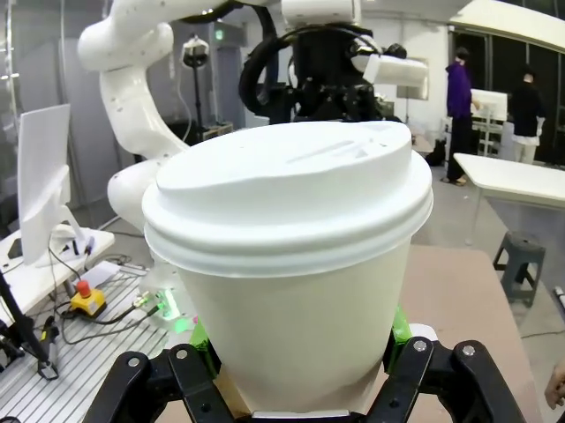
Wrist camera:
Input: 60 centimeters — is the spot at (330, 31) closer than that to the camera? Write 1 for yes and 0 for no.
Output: 1
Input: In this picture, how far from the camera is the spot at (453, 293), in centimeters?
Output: 59
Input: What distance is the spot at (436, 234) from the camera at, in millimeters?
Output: 2679
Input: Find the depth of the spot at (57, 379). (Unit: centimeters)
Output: 55
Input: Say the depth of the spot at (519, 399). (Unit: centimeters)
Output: 33
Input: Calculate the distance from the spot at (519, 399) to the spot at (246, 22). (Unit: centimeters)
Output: 705
